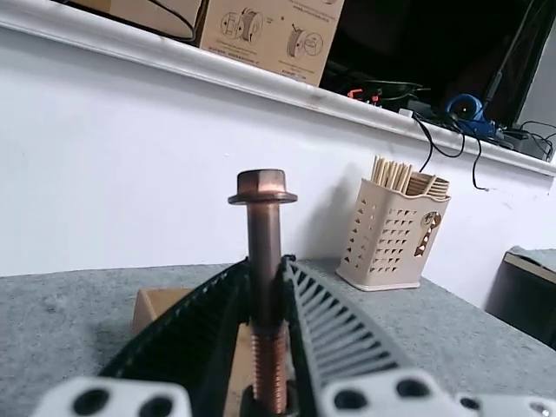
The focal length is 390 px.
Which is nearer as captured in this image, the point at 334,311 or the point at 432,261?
the point at 334,311

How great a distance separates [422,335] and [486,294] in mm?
847

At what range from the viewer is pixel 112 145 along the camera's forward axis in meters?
0.45

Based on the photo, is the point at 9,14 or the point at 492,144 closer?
the point at 9,14

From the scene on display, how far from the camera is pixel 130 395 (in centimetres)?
7.3

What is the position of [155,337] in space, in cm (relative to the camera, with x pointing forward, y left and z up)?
(9.4, 2.9, -3.1)

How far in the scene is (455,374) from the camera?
0.45 metres

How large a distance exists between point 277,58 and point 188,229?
0.904 ft

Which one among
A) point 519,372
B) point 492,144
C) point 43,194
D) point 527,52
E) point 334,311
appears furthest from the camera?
point 527,52

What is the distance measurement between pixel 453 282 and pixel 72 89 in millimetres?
995

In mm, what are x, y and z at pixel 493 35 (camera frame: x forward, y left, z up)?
(1070, -587, 474)

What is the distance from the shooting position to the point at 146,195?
0.49m

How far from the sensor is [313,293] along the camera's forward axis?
0.11 meters

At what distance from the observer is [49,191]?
42.7 centimetres

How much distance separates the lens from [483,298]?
48.10 inches

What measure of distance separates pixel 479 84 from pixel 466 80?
66 millimetres

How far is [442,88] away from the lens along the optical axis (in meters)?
1.01

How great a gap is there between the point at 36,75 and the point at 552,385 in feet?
2.21

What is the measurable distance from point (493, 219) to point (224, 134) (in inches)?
33.67

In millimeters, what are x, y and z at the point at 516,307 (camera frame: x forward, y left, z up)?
(1338, -810, -334)

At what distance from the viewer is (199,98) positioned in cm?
48.9

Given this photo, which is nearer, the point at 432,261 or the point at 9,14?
the point at 9,14

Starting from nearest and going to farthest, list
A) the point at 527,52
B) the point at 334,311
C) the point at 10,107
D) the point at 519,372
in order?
the point at 334,311, the point at 10,107, the point at 519,372, the point at 527,52
